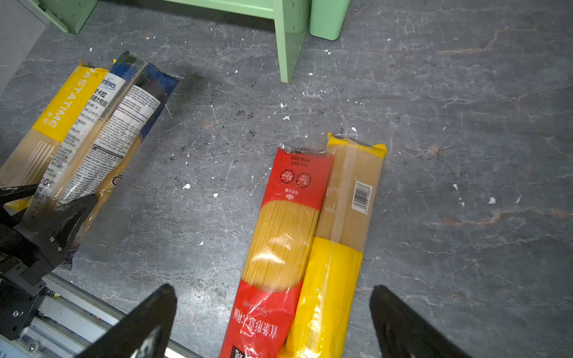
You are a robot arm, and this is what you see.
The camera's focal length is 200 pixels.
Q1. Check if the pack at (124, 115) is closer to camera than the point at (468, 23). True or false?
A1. True.

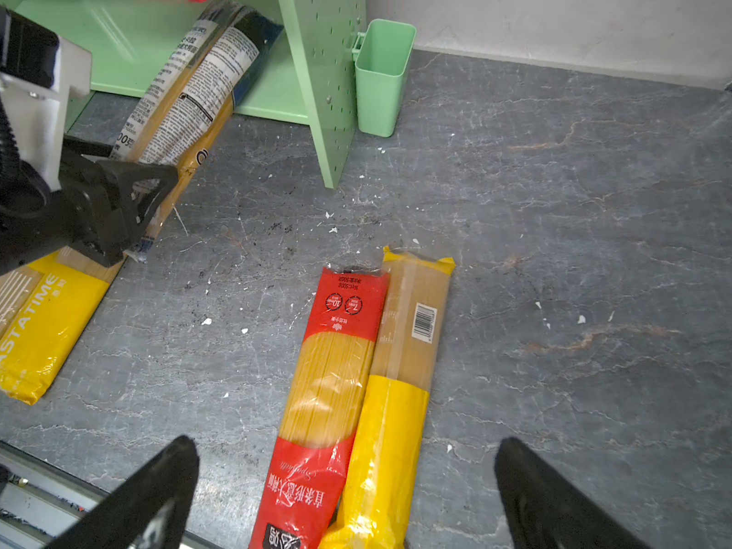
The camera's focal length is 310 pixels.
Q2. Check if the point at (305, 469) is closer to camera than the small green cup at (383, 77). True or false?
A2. True.

